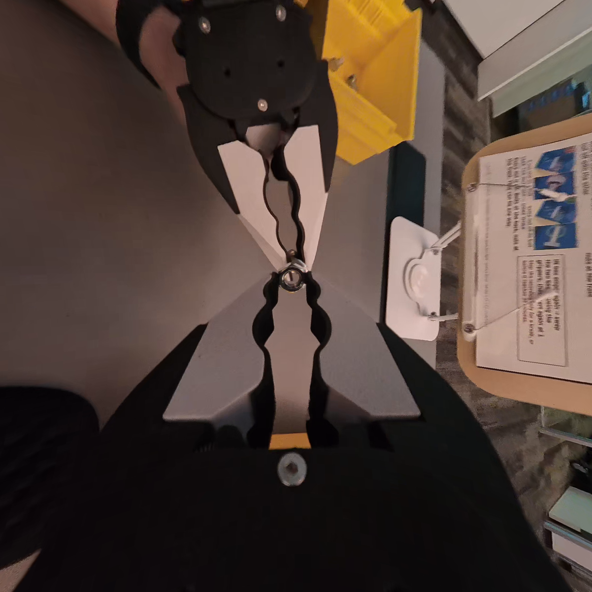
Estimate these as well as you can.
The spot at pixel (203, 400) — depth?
6.8cm.
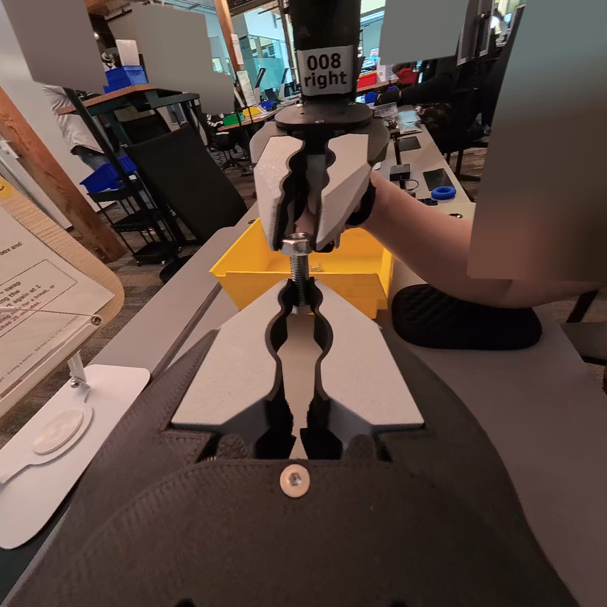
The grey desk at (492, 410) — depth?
28.3cm.
